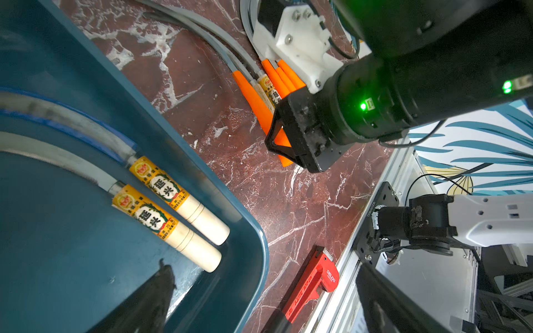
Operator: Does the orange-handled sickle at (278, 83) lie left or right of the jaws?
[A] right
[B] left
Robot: A
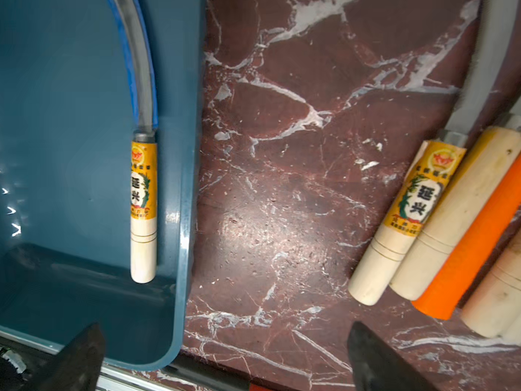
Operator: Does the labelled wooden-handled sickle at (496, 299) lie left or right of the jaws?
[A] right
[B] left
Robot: A
